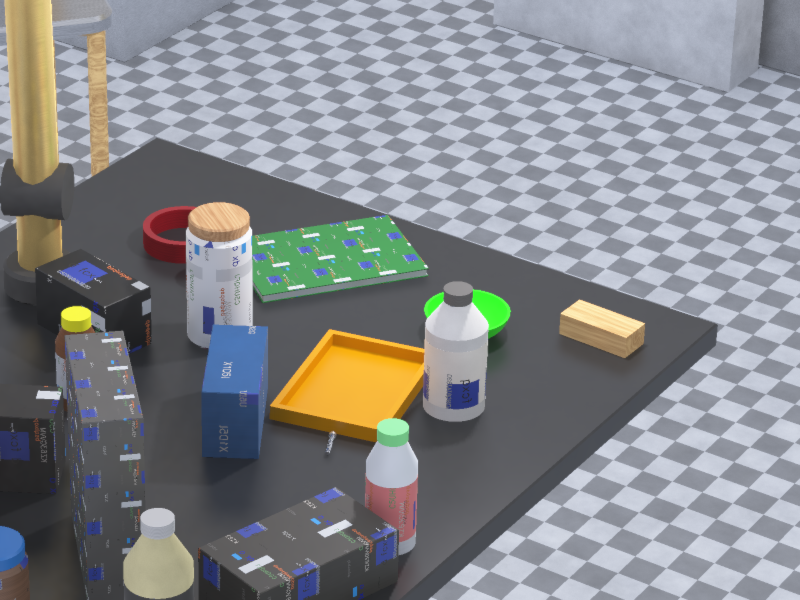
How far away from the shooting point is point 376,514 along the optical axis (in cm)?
282.9

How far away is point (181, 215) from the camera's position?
3.399 m

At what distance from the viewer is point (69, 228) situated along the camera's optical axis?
3400mm

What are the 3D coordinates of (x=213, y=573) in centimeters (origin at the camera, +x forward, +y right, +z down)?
(274.0, -17.2, 25.2)

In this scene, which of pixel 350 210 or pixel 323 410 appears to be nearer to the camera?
pixel 323 410

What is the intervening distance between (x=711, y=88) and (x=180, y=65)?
0.962 m

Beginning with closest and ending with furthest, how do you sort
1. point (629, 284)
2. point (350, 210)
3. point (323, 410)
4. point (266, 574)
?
point (266, 574) → point (323, 410) → point (350, 210) → point (629, 284)

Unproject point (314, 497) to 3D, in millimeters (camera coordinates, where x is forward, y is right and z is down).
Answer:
(2824, -81, 188)

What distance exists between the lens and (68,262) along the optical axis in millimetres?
3187

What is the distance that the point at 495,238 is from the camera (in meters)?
4.855

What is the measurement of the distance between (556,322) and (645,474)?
41.52 inches

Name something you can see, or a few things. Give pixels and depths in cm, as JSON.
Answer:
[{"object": "bottle", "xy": [455, 357], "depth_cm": 302.2}, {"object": "box", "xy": [303, 554], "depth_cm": 274.2}]

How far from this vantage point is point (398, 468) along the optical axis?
280.3 centimetres

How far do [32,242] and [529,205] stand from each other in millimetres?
1843

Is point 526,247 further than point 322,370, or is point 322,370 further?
point 526,247

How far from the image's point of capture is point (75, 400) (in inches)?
107.00

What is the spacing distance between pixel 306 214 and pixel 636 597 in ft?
2.809

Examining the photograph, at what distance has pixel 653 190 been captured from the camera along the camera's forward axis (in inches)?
197.43
